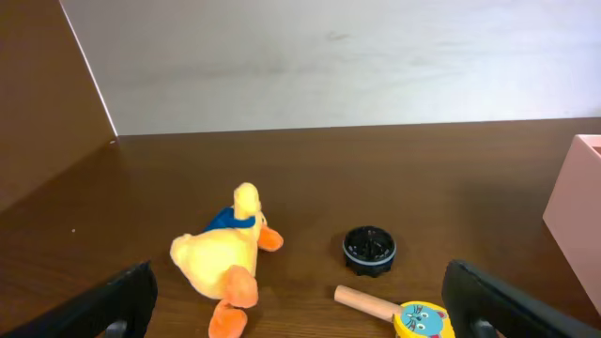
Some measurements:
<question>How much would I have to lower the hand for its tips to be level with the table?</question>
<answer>17.3 cm.</answer>
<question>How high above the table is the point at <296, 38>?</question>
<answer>17.4 cm.</answer>
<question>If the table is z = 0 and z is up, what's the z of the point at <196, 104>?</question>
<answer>6.4 cm.</answer>
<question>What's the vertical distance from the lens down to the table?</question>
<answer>25.0 cm.</answer>
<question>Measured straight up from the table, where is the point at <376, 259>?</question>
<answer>2.0 cm.</answer>
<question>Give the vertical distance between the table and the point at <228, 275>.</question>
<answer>4.7 cm.</answer>
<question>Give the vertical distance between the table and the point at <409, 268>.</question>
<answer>0.0 cm.</answer>
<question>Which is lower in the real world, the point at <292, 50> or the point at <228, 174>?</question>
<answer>The point at <228, 174>.</answer>
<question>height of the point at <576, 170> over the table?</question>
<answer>7.9 cm.</answer>
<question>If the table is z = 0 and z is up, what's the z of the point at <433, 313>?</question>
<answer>1.6 cm.</answer>
